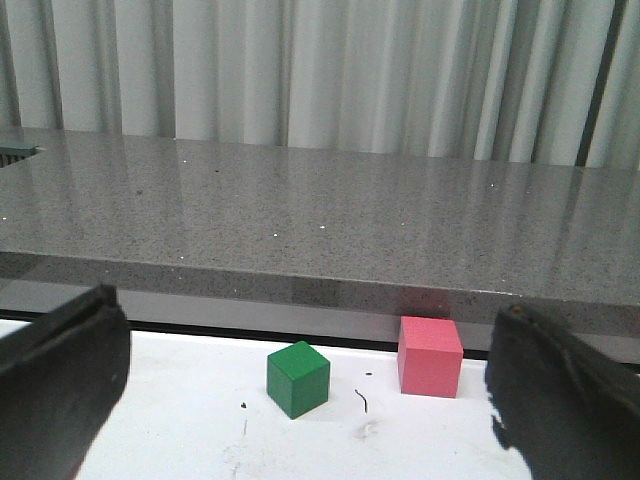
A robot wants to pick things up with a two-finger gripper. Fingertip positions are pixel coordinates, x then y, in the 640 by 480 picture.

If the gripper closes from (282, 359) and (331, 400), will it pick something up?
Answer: Yes

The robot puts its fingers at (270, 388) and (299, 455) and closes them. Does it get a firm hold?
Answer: No

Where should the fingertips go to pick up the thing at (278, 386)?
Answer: [[278, 411], [337, 379]]

